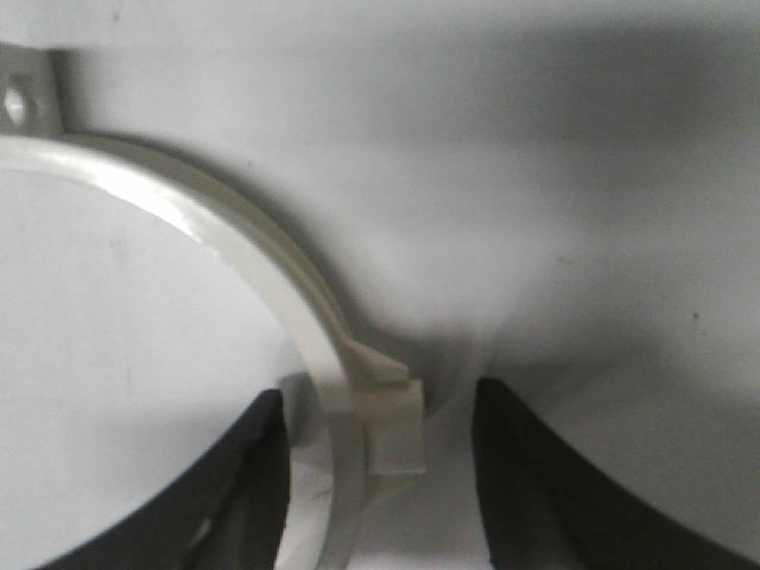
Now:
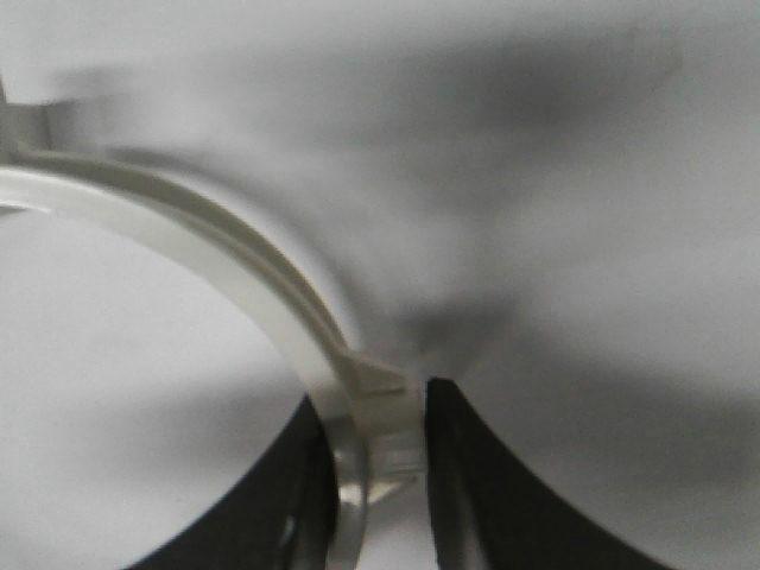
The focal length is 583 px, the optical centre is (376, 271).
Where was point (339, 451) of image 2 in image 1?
on the gripper
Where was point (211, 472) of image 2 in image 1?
out of view
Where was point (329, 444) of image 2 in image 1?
on the gripper
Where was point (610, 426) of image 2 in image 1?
out of view
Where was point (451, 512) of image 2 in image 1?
on the gripper
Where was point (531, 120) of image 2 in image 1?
out of view
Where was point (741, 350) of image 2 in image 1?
out of view
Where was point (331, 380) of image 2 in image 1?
moved
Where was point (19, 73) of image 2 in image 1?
out of view
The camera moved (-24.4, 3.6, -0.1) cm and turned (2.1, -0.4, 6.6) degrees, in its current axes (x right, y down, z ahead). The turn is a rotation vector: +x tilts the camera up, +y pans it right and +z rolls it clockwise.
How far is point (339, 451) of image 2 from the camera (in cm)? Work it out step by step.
In image 1: it moves with the camera, so can't triangulate
Depth by eye ≈ 9.7 cm
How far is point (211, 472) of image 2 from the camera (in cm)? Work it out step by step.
In image 1: out of view, so can't triangulate
Depth by eye ≈ 14.0 cm
